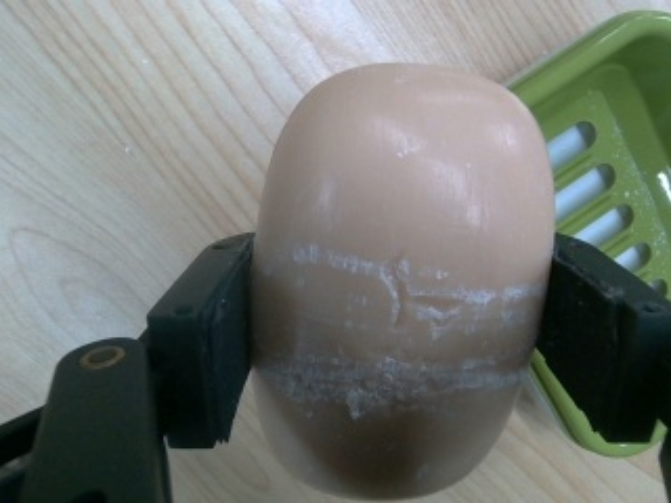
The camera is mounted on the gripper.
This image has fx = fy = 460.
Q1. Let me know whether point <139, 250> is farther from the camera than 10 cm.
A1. yes

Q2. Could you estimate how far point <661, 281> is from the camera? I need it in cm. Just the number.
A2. 17

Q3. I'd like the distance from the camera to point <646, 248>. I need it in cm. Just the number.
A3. 17

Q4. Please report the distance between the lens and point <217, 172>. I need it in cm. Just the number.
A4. 15

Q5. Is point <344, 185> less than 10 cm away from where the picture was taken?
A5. yes

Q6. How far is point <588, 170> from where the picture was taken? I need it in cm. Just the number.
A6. 16

